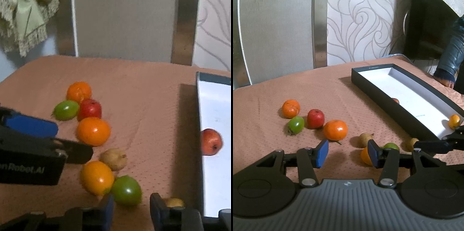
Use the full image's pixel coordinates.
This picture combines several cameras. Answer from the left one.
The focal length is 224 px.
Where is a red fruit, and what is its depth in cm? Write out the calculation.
Pixel: (211, 141)
Endpoints: (210, 128), (213, 155)
Size in the image = sqrt((213 - 210)**2 + (155 - 128)**2) = 27 px
Physical size ~ 3.1 cm
Distance = focal length * physical size / size in the image = 224 * 3.1 / 27 = 25.7 cm
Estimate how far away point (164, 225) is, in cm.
9.9
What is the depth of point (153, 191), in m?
0.223
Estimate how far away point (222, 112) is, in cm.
33.7
